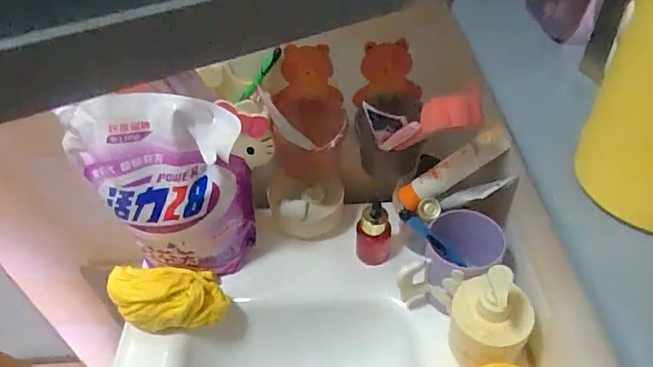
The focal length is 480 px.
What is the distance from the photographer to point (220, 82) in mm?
616

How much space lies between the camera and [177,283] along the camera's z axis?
22.39 inches

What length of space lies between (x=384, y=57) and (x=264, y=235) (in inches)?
11.70

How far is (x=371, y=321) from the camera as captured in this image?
62.6 cm

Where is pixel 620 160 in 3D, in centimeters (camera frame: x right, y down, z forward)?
(13.7, -1.1, 22.4)

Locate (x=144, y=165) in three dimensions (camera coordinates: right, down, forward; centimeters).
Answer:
(-20.2, -2.0, 53.5)

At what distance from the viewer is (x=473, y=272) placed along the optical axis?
0.514 meters

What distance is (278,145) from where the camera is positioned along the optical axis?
0.622m

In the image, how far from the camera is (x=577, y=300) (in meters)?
0.575

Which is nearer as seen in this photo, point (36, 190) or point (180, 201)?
point (180, 201)

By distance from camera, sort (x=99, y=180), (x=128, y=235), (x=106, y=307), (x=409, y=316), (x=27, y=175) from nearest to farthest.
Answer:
(x=99, y=180) < (x=409, y=316) < (x=27, y=175) < (x=128, y=235) < (x=106, y=307)

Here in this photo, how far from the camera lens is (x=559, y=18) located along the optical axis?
36.0 cm

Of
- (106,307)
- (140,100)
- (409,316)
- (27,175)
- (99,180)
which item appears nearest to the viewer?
(140,100)

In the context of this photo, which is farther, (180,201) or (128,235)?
(128,235)

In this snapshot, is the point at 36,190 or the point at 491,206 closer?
the point at 491,206

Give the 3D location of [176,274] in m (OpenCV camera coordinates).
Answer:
(-0.181, 0.109, 0.582)

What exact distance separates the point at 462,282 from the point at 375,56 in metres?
0.284

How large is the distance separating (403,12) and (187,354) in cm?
48.4

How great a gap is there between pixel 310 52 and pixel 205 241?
0.267 meters

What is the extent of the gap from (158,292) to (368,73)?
366 mm

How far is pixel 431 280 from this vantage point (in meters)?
0.573

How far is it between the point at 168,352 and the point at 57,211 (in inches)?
13.59

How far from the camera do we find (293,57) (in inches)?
23.46
